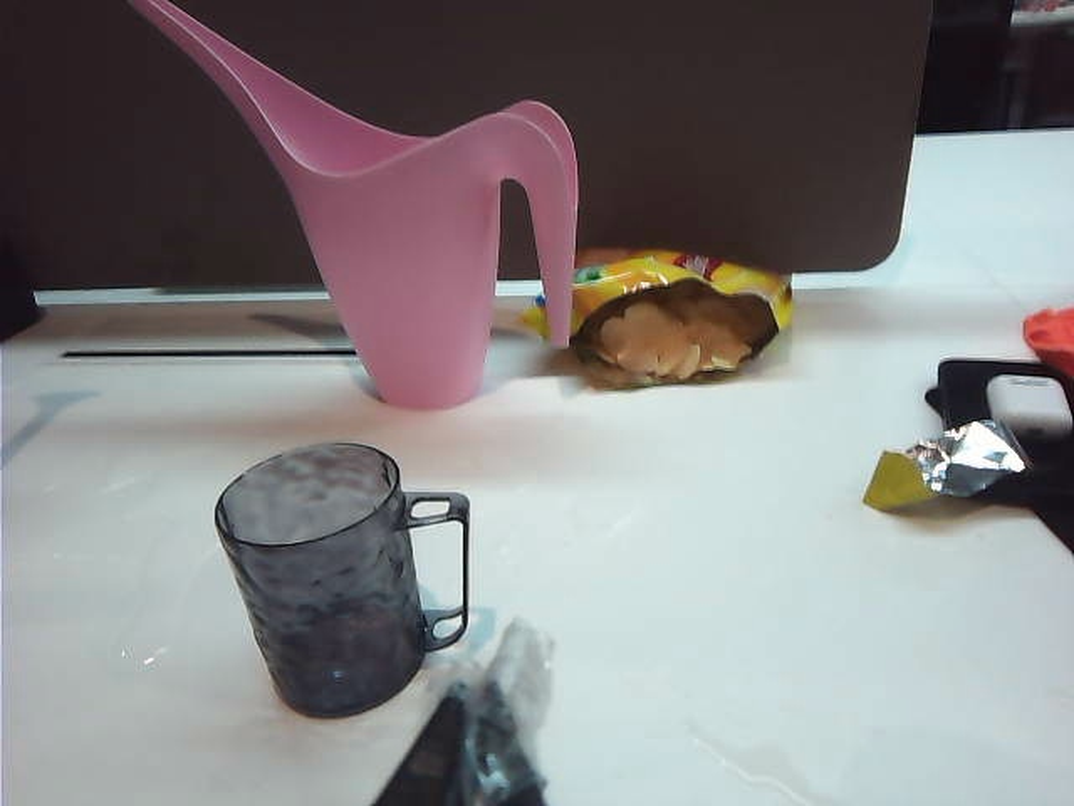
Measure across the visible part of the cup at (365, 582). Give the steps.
Physical span ≈ 11.8 cm
Endpoints: (316, 445), (403, 687)
Apparent span = √((403 - 316)² + (687 - 445)²) = 257 px
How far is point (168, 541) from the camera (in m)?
0.47
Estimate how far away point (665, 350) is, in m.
0.61
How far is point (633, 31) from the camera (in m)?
0.64
